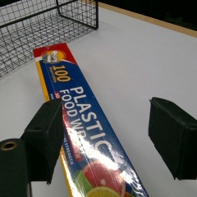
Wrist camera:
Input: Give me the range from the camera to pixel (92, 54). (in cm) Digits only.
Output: 35
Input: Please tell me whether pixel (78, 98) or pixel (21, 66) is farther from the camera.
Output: pixel (21, 66)
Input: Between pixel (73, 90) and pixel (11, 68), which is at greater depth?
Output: pixel (11, 68)
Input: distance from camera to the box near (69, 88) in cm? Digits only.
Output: 20
